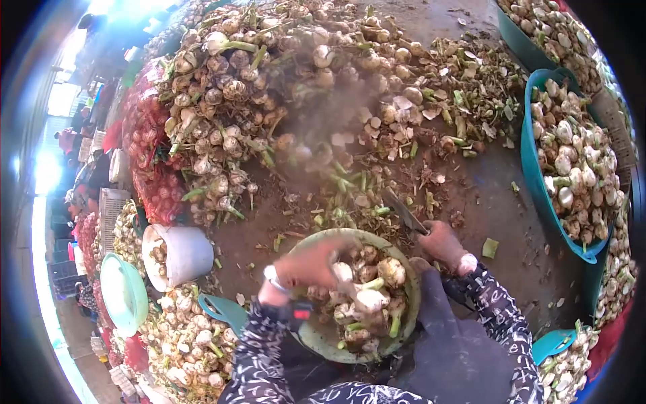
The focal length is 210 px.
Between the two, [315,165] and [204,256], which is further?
[204,256]

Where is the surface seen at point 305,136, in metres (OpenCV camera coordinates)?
(-0.071, -0.237, 0.600)

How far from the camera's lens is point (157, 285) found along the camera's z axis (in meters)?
0.55

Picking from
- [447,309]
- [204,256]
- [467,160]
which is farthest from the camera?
[204,256]

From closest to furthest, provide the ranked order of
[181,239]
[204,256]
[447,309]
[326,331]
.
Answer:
[447,309], [326,331], [181,239], [204,256]

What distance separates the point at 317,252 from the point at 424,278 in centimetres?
21.2

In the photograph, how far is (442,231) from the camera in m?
0.36

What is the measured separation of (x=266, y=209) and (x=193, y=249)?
0.33 meters

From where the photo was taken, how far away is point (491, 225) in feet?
1.44

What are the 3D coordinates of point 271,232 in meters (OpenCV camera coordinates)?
(-0.183, 0.059, 0.646)

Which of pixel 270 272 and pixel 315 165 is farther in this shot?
pixel 315 165

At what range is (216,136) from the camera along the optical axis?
0.49 meters

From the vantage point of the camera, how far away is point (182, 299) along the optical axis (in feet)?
1.62

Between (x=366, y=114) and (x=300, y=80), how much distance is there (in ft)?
0.65

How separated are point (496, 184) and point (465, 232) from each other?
0.17 m

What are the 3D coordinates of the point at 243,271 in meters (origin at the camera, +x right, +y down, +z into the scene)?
(-0.308, 0.207, 0.685)

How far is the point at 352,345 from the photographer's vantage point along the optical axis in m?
0.44

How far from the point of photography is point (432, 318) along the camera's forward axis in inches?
9.82

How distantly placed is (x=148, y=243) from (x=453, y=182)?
3.506ft

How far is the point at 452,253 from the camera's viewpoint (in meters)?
0.32

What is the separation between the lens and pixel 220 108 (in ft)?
1.59

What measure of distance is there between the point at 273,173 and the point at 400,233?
422mm

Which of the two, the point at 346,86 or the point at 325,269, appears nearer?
the point at 325,269
